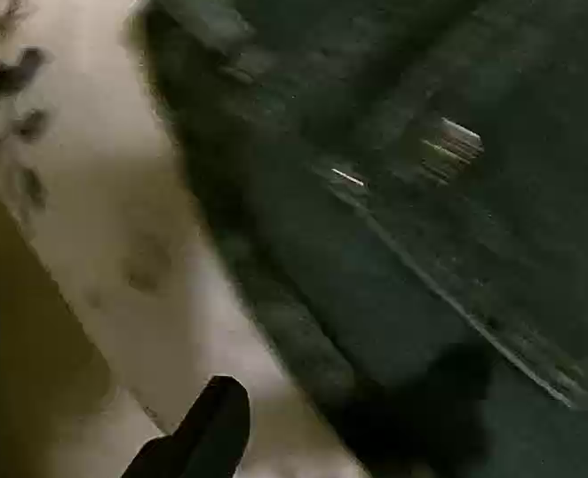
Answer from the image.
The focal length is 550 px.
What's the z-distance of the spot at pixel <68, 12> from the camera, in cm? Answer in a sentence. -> Relative to the camera, the spot at pixel <68, 12> sits at a depth of 19.6 centimetres.
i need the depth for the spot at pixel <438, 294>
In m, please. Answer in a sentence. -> The estimated depth of the spot at pixel <438, 294> from the camera is 0.150 metres.
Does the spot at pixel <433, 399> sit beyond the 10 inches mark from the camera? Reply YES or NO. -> NO.
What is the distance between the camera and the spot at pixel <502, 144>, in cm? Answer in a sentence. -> In this image, the depth of the spot at pixel <502, 144> is roughly 14.6 centimetres.
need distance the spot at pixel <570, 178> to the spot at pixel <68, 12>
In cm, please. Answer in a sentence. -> The straight-line distance between the spot at pixel <570, 178> and the spot at pixel <68, 12> is 19.8 centimetres.
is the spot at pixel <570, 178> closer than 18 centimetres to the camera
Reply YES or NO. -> YES.
